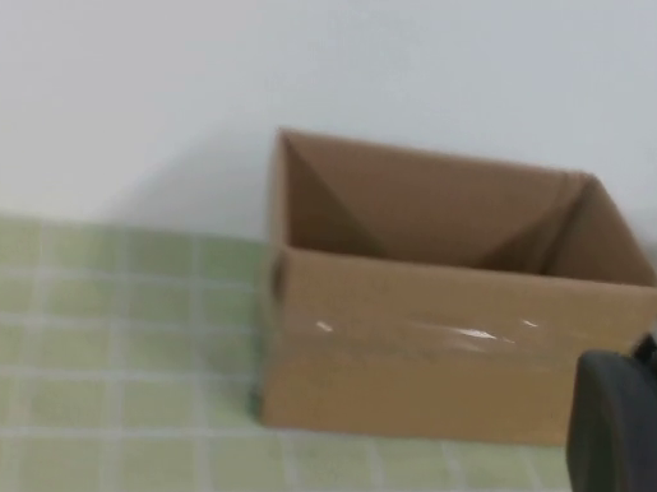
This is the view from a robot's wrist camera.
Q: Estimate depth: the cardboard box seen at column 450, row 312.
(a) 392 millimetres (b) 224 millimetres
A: (a) 392 millimetres
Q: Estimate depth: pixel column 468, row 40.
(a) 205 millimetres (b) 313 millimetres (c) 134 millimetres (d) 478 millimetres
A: (d) 478 millimetres
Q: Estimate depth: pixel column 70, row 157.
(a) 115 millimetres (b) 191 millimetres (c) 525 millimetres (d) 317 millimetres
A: (c) 525 millimetres
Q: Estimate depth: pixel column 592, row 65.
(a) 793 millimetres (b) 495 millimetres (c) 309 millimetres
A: (b) 495 millimetres
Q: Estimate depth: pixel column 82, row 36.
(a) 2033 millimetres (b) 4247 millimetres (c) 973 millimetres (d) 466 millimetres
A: (d) 466 millimetres
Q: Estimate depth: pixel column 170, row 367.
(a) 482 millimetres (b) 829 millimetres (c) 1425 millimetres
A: (a) 482 millimetres
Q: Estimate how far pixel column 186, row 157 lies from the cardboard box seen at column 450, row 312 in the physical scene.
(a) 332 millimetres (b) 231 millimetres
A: (b) 231 millimetres
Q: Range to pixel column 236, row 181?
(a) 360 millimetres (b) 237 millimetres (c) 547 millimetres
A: (c) 547 millimetres
